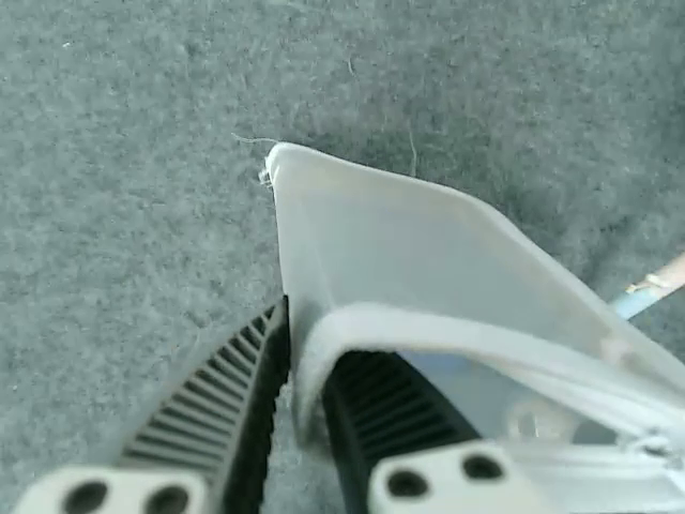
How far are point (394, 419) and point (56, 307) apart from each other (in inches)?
11.32

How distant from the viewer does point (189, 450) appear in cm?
8.1

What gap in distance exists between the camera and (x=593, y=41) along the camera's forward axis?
1.151ft

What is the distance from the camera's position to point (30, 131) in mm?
320

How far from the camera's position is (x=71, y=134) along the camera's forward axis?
0.322m

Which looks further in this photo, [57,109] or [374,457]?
[57,109]

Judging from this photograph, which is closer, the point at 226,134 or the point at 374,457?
the point at 374,457

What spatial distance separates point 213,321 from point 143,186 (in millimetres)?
101

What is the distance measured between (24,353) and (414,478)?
309 millimetres

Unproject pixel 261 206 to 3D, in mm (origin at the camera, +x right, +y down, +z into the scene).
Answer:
(-53, -36, 323)

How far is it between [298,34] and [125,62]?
0.120 meters

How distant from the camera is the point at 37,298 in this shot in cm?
30.5

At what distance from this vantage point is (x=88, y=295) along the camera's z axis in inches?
12.12

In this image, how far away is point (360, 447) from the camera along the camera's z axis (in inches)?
3.33

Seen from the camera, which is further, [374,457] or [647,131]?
[647,131]

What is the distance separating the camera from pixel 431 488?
70 millimetres

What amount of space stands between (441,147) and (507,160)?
1.78 inches

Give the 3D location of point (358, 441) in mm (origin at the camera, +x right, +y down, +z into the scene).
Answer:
(3, 32, 86)

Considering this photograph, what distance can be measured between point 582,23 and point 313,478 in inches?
14.45

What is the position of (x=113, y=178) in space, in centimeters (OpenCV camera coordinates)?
(-15.0, -5.4, 32.0)

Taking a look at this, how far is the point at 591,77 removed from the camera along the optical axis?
0.341 metres
